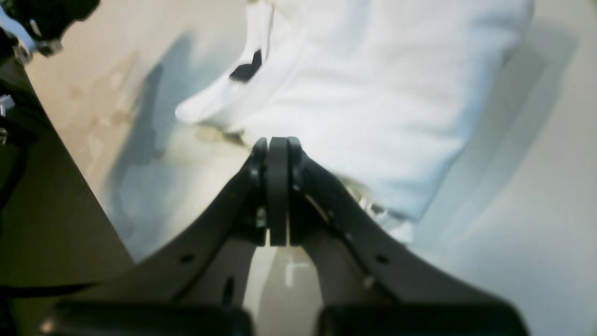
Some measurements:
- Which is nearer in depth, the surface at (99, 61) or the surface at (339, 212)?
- The surface at (339, 212)
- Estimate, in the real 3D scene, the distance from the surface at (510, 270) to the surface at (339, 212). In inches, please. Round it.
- 5 inches
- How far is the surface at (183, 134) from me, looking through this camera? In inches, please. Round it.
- 10 inches
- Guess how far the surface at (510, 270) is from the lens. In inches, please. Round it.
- 6 inches
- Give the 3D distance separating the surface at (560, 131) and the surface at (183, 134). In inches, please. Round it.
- 12 inches
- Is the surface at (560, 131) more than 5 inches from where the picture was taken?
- Yes
